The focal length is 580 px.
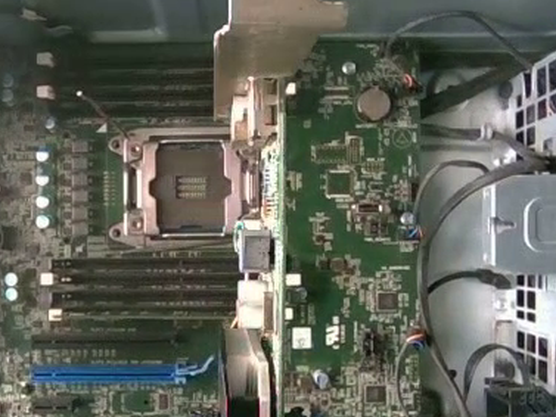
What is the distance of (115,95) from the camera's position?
1.188 ft

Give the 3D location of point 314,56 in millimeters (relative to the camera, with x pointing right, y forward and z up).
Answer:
(22, 374, 94)

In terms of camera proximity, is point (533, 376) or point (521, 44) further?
point (521, 44)

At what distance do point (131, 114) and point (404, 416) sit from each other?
25.5cm

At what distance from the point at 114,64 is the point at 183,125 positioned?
0.192 ft

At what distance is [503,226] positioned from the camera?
0.960ft

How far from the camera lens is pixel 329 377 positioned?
1.181ft

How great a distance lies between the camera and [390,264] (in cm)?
36.8

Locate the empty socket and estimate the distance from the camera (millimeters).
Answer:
(185,187), 360 millimeters

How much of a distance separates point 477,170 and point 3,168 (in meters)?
0.30

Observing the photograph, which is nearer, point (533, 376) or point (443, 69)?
point (533, 376)

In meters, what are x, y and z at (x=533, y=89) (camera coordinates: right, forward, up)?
(0.152, 0.367, 0.071)

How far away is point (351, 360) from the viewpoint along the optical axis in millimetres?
362

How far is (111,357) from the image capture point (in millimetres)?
350

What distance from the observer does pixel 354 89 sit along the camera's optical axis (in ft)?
1.23

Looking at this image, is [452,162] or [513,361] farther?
[513,361]

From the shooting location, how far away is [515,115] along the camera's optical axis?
1.272 ft

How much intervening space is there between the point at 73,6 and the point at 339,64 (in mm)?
162
